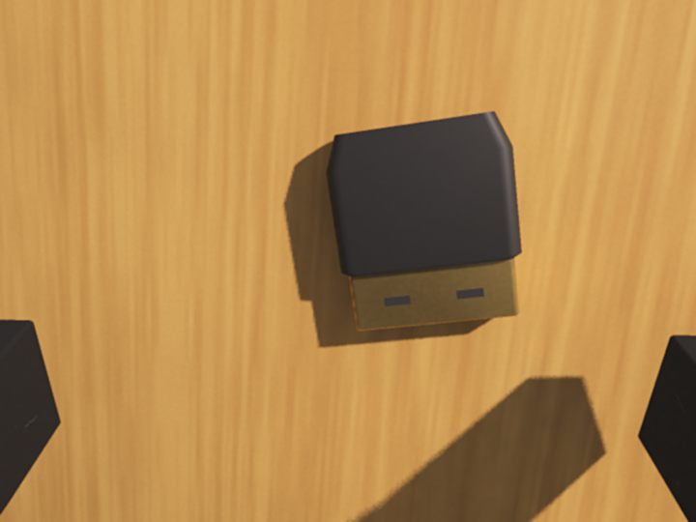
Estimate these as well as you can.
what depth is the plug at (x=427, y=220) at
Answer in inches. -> around 3.9 in
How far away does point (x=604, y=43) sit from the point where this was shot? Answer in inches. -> around 3.8 in
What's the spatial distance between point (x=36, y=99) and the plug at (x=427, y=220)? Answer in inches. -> around 3.0 in
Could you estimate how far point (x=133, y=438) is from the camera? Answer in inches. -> around 4.9 in
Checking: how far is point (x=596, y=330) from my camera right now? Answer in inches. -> around 4.2 in
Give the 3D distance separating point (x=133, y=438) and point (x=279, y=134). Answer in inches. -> around 2.8 in
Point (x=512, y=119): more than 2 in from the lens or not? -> yes
